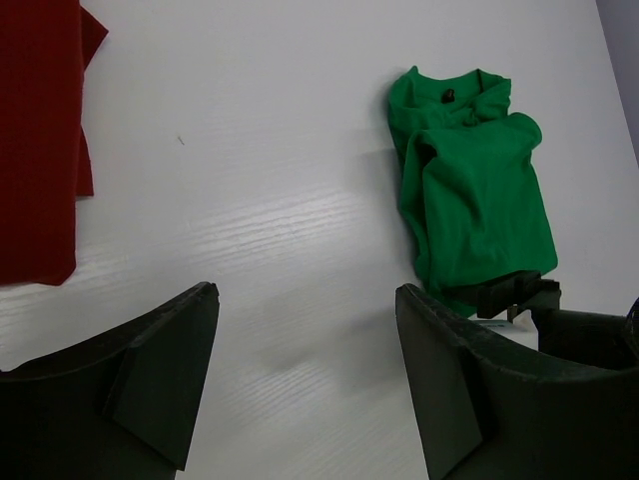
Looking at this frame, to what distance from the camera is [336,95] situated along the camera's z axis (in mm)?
348

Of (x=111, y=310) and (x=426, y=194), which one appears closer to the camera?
(x=111, y=310)

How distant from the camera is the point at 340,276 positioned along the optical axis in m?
0.326

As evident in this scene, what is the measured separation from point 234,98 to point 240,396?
216 millimetres

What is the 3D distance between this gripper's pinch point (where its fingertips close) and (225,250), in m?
0.140

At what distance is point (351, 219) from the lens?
340 millimetres

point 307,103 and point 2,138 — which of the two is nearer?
point 2,138

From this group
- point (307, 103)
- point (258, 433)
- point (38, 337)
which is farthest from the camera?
point (307, 103)

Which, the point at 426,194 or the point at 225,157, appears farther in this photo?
the point at 426,194

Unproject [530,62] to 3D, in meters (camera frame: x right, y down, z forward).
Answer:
(0.296, -0.259, 0.548)

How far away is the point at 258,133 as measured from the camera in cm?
30.0

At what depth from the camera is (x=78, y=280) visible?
22.4 cm

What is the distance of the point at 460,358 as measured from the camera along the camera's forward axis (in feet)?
0.271

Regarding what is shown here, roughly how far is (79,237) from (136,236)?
3.1 centimetres

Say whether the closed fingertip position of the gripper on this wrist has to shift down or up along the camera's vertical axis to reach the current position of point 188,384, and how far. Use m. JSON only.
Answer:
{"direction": "down", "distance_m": 0.026}

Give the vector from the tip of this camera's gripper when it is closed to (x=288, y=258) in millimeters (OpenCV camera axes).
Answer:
(-20, -6, 151)

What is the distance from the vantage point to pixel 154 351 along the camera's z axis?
0.307 ft

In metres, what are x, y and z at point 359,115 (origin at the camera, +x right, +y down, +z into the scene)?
(0.035, -0.120, 0.360)

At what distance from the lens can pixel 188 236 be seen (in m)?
0.262

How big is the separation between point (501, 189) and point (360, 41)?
211 millimetres

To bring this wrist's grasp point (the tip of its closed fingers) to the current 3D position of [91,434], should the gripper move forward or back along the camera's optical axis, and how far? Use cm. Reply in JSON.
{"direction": "back", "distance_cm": 8.1}

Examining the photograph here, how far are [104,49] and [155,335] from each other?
234 mm

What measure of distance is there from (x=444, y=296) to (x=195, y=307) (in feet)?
0.932

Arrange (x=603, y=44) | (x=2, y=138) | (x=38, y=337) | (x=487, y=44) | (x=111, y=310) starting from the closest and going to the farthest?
(x=2, y=138), (x=38, y=337), (x=111, y=310), (x=487, y=44), (x=603, y=44)

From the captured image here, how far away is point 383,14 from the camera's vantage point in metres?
0.396

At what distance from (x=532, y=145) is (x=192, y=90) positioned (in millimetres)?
353

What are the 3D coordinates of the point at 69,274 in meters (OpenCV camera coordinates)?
(-0.139, 0.016, 0.212)
